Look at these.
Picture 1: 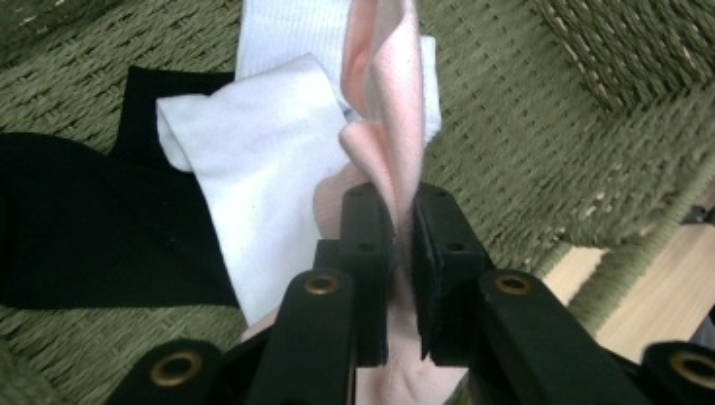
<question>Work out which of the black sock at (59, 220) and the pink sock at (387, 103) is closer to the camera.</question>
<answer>the pink sock</answer>
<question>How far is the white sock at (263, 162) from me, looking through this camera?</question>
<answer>21 cm</answer>
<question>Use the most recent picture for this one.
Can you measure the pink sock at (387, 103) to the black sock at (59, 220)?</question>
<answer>18 cm</answer>
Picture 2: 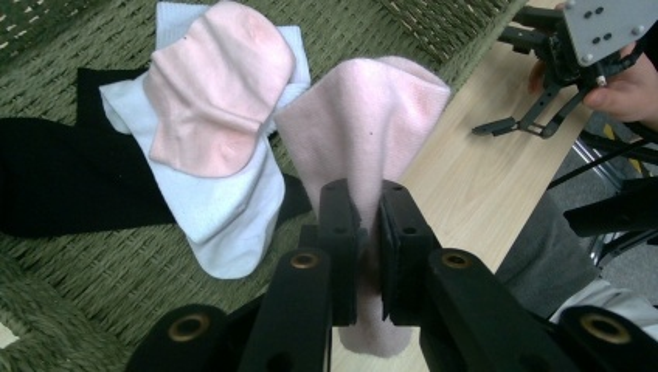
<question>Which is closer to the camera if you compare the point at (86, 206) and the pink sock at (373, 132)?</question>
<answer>the pink sock at (373, 132)</answer>
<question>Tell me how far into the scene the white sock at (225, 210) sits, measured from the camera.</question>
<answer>23 cm</answer>
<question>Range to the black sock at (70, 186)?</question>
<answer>23 cm</answer>
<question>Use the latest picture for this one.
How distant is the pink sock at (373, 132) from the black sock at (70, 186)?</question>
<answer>23 cm</answer>
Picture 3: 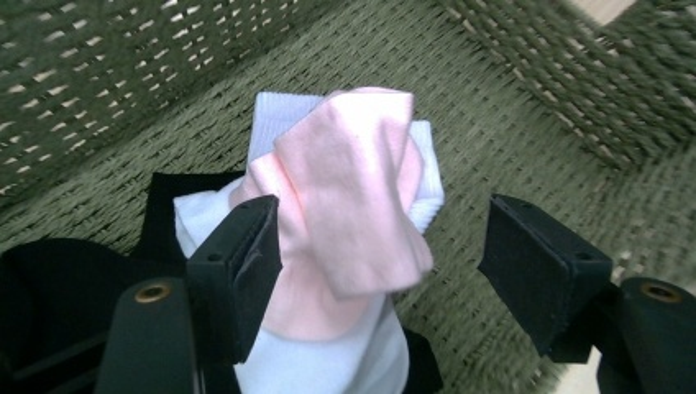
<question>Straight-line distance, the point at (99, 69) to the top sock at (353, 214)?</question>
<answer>15 cm</answer>
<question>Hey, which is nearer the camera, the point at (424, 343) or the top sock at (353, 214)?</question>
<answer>the top sock at (353, 214)</answer>
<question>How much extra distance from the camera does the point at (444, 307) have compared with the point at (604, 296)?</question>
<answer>15 cm</answer>
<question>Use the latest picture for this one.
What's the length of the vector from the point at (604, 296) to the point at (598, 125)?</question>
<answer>24 cm</answer>
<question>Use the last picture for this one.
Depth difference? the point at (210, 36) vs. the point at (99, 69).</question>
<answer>4 cm</answer>
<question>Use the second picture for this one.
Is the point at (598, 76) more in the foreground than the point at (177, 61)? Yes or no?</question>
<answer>no</answer>
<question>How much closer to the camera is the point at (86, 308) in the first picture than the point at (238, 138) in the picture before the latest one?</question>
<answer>4 cm</answer>
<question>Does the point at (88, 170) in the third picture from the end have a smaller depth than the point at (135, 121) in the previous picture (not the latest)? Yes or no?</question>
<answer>yes</answer>
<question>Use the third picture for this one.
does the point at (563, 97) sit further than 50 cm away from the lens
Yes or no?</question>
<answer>no</answer>
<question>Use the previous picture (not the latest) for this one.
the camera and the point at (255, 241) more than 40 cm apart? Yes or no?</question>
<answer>no</answer>
